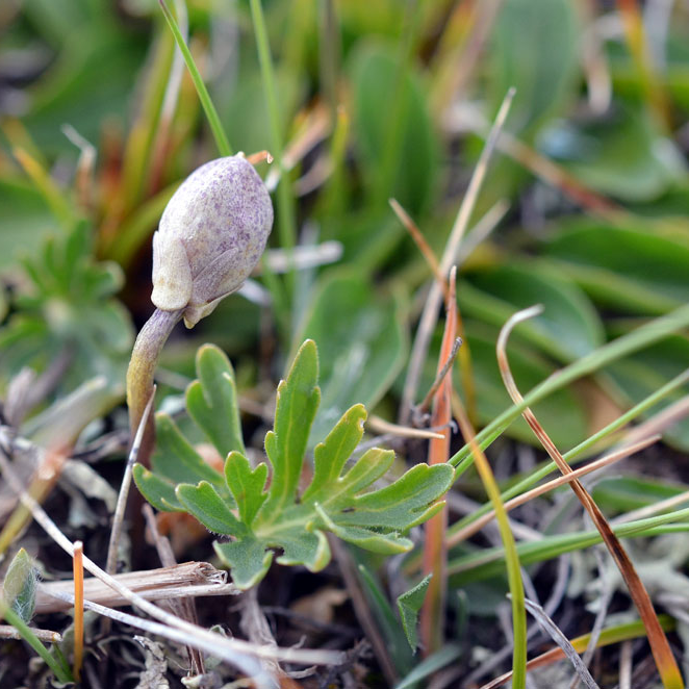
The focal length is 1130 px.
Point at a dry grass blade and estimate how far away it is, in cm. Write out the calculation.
Pixel: (440, 456)
Edge pixels: (431, 649), (453, 269)
Size in pixels = sqrt((453 - 431)^2 + (649 - 269)^2) = 381 px
Actual size ≈ 4.5 cm
Depth = focal length * actual size / size in pixels = 1130 * 4.5 / 381 = 13.3 cm
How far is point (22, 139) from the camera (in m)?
0.185
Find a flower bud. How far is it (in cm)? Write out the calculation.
Pixel: (210, 236)
Edge pixels: (175, 309), (246, 161)
Size in pixels = sqrt((246 - 175)^2 + (309 - 161)^2) = 164 px
Actual size ≈ 1.6 cm
Depth = focal length * actual size / size in pixels = 1130 * 1.6 / 164 = 11.0 cm
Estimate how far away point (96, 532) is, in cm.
13.8
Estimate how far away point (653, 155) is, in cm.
17.8
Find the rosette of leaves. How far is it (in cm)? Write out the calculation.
Pixel: (277, 481)
Edge pixels: (158, 443), (430, 515)
Size in pixels = sqrt((430 - 158)^2 + (515 - 443)^2) = 281 px
Actual size ≈ 2.9 cm
Depth = focal length * actual size / size in pixels = 1130 * 2.9 / 281 = 11.7 cm
